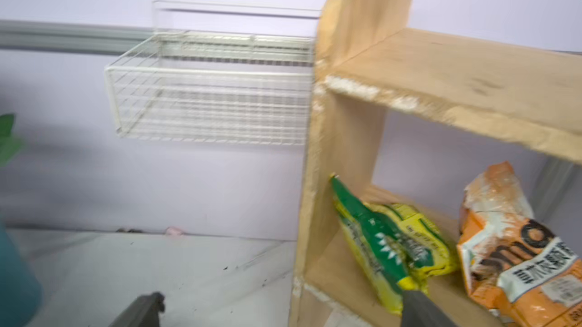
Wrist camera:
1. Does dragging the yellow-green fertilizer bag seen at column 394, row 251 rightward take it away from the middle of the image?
yes
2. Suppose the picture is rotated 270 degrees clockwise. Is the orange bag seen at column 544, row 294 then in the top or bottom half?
top
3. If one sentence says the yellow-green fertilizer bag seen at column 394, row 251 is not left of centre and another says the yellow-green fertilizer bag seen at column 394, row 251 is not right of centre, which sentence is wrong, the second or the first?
the second
